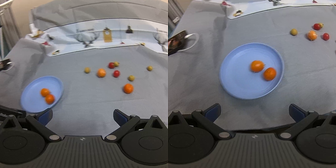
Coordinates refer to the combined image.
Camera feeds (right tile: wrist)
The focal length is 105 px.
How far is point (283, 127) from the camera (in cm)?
25.7
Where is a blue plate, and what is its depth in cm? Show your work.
Pixel: (236, 83)
Opposite edges: (221, 84), (281, 57)
Apparent span = √((281 - 221)² + (84 - 57)²) = 66 px
Actual span ≈ 20.1 cm
Depth = focal length · actual span / apparent span = 105 · 20.1 / 66 = 32.0 cm
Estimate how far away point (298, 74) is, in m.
0.309
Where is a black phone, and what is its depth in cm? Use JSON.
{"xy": [170, 44], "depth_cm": 23.1}
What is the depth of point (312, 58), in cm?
32.1
